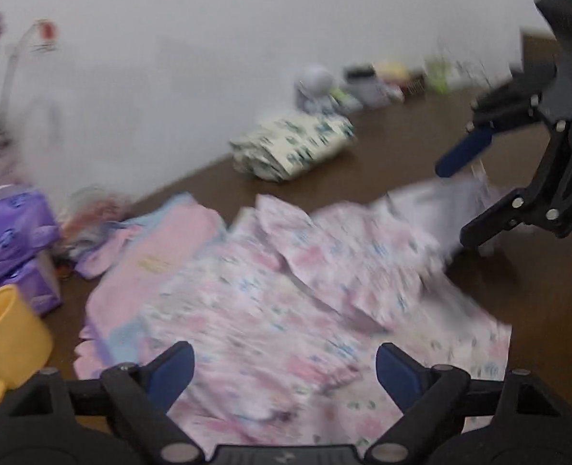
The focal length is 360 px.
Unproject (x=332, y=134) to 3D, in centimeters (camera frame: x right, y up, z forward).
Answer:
(7.4, 15.9, 56.6)

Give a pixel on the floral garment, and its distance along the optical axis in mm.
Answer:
[286, 295], 309 mm

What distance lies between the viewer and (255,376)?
0.764ft

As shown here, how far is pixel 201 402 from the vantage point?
0.215 meters

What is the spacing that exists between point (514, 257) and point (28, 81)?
73.9 cm

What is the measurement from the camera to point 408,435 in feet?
0.206

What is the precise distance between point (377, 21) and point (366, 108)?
0.323 meters

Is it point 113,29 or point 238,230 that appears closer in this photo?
point 238,230

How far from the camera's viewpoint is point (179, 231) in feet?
1.436

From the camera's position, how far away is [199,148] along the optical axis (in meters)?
0.708

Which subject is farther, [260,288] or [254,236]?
[254,236]

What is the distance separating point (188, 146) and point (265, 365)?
553mm

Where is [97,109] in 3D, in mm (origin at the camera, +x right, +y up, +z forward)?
(-338, 229, 563)

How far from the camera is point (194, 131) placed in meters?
0.692

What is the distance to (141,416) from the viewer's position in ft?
0.229

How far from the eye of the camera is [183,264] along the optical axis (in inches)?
15.02

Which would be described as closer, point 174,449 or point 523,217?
point 174,449

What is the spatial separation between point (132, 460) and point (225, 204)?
0.478m
